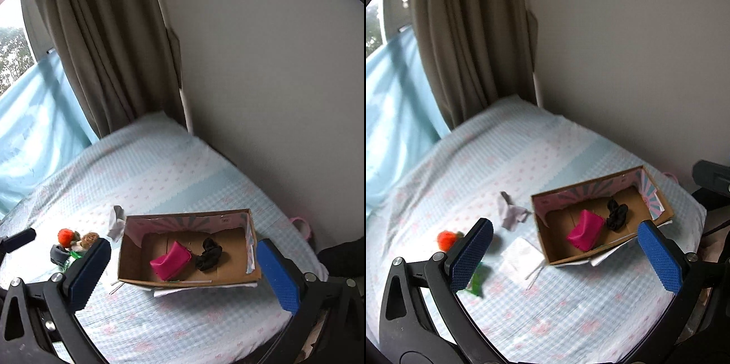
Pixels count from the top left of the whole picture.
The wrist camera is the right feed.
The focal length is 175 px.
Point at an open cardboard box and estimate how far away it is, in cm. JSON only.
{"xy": [661, 217], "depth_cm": 39.7}
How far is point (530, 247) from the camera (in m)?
0.43
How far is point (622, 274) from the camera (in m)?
0.38
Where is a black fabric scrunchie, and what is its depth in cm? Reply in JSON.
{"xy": [616, 214], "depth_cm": 45.6}
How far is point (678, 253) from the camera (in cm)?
6.8
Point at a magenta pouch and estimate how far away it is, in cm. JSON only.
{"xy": [586, 234], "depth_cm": 40.3}
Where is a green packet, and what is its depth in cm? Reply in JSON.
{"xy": [479, 280], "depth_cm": 36.6}
